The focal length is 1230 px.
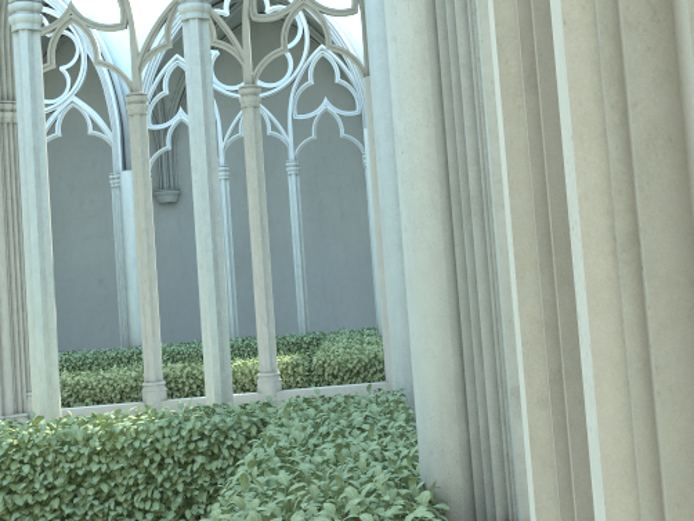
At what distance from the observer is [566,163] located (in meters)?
0.94

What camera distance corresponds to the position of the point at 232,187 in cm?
2668

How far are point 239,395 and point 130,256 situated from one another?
8845 millimetres

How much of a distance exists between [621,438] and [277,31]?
1040 inches

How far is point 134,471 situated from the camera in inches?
324

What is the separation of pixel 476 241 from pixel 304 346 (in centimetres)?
1694

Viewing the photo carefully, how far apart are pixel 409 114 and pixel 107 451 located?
4455mm

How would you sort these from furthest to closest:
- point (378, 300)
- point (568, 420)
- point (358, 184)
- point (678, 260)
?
point (358, 184)
point (378, 300)
point (568, 420)
point (678, 260)

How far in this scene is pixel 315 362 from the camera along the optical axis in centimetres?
1426

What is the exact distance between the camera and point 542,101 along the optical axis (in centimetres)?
128

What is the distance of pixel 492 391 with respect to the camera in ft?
14.7

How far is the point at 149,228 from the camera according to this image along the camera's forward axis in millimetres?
14010

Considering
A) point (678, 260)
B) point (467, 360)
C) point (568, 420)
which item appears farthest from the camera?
point (467, 360)

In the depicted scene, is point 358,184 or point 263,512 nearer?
point 263,512

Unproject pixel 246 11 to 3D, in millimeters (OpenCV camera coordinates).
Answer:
(-1151, -2863, 14063)

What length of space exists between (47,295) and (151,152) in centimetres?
1764

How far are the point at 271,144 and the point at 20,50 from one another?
17.3 metres

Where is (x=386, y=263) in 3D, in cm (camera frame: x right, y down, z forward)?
(30, 2, 932)

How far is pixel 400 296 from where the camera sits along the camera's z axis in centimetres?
925

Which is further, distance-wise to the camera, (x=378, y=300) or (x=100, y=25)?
(x=378, y=300)

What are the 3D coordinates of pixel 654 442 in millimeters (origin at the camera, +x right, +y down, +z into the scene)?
(222, 131, 880)

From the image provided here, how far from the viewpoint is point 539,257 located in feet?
4.25

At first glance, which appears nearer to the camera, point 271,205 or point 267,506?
point 267,506
